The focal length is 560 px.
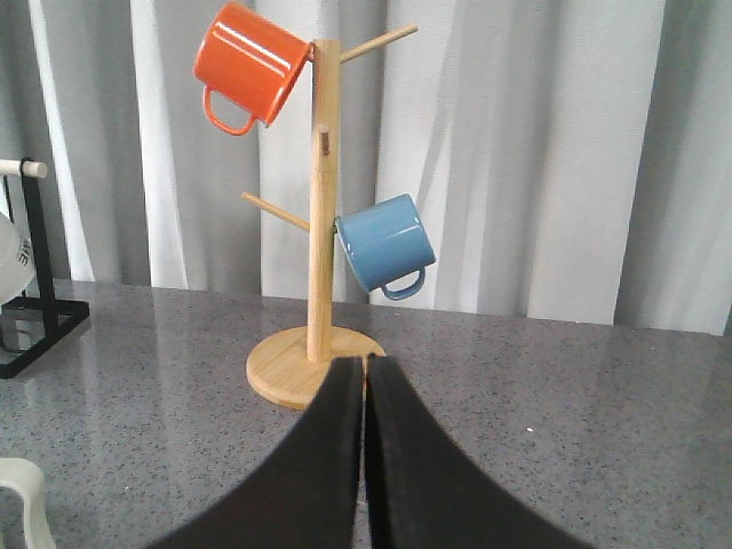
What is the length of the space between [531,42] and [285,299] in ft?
1.268

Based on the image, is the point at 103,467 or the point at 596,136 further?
the point at 596,136

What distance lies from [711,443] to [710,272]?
0.231 metres

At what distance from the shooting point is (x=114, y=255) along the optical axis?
0.705 metres

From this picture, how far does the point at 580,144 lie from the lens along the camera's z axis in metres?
0.576

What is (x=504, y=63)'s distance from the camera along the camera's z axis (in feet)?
1.846

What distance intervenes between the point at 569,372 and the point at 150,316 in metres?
0.441

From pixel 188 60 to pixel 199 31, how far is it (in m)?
0.033

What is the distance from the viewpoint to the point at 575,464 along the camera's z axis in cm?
42.3

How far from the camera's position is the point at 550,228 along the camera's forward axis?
61.6cm

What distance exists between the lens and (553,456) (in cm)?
43.0

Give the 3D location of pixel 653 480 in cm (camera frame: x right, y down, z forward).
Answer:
(20.6, 15.9, 41.2)

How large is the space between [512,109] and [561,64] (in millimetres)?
60

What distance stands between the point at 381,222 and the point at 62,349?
0.336 metres

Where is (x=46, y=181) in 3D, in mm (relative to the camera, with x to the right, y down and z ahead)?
(-380, -95, 663)

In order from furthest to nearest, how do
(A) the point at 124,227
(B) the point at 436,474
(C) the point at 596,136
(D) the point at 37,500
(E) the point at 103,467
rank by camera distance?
(A) the point at 124,227, (C) the point at 596,136, (E) the point at 103,467, (D) the point at 37,500, (B) the point at 436,474

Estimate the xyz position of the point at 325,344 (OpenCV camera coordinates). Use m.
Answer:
(-0.041, 0.076, 0.515)

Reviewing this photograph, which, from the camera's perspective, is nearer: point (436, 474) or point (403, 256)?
point (436, 474)

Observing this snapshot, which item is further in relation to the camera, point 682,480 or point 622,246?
point 622,246

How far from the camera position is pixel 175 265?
677 millimetres

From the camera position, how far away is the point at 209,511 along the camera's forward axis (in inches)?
2.49

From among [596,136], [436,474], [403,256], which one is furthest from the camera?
[596,136]

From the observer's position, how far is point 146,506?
36.6 centimetres
